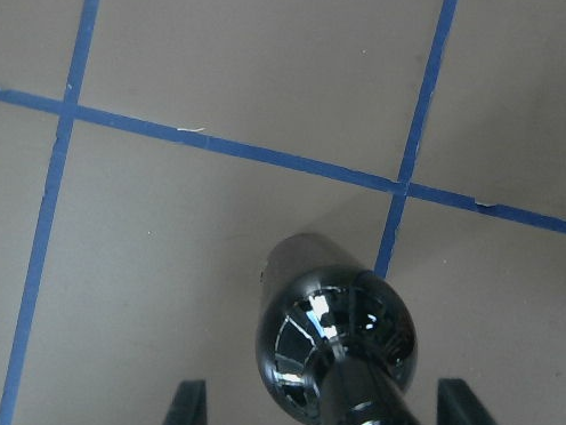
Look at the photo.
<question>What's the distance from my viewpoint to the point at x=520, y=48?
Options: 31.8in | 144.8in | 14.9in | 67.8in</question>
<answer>14.9in</answer>
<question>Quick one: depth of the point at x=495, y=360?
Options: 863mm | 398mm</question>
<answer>398mm</answer>
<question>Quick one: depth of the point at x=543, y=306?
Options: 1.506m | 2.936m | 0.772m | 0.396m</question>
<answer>0.396m</answer>
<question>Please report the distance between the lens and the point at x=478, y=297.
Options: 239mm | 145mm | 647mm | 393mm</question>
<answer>393mm</answer>
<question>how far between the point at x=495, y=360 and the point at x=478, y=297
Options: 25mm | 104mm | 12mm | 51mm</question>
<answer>51mm</answer>
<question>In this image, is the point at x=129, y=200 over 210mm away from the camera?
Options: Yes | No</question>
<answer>Yes</answer>
